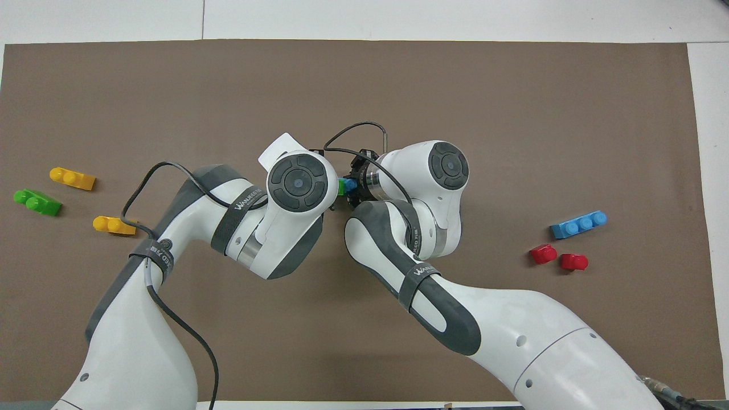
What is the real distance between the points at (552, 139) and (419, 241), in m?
0.52
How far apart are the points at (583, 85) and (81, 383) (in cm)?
101.8
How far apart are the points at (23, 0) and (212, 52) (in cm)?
48.3
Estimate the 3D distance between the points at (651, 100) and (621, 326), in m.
0.51
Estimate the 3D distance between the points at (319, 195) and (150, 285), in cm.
20.1
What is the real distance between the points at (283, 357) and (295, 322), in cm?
7.7
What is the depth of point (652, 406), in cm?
34.1
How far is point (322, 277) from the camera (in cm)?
84.2
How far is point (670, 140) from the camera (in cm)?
87.5
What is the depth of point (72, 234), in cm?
85.0
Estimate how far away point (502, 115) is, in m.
0.88
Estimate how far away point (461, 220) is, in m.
0.59
